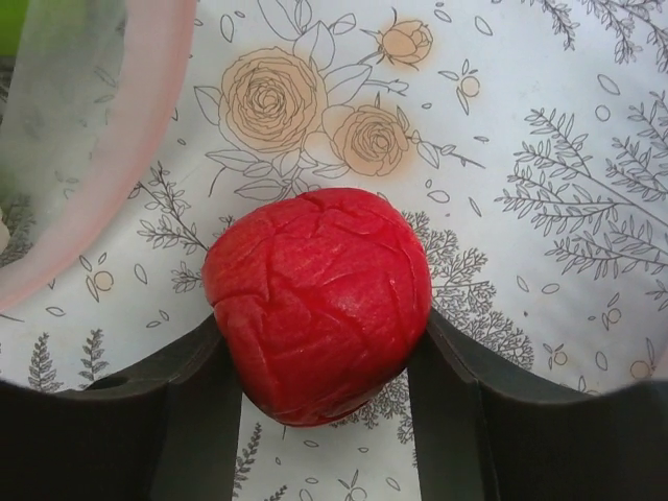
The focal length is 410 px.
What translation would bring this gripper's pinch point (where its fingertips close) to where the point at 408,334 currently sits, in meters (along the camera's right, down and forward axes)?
(0.021, 0.002, -0.041)

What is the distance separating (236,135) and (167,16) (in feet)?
0.161

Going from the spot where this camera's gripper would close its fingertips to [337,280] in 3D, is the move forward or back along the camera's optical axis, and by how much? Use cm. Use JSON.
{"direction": "back", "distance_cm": 4.6}

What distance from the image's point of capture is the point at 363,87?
0.155 metres

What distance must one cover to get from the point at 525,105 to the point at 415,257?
0.091 meters

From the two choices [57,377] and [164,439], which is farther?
[57,377]

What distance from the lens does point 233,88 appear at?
15.2 cm

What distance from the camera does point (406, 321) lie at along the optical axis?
107 millimetres

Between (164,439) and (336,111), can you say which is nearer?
(164,439)

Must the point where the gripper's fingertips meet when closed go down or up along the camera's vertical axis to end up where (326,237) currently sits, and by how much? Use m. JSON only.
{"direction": "up", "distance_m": 0.024}

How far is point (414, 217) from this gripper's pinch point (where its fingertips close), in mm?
48

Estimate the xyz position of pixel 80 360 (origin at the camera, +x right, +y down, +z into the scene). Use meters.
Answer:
(-0.096, 0.040, 0.154)

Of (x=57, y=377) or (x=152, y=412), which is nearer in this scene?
(x=152, y=412)

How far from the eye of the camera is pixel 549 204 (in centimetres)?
16.3

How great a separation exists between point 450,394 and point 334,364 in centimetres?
2.9

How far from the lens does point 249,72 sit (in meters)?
0.152

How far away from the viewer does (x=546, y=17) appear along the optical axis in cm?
15.8

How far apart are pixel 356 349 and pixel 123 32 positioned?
140 millimetres

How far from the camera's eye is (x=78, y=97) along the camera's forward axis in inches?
5.82

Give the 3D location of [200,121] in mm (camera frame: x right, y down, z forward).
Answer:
(-50, -50, 152)

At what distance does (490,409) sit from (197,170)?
12.9 cm

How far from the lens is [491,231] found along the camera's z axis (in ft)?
0.532

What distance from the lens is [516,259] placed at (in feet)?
0.537

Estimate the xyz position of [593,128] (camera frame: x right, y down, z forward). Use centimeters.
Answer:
(10.4, -5.1, 16.2)

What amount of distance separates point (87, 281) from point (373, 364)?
4.52 inches
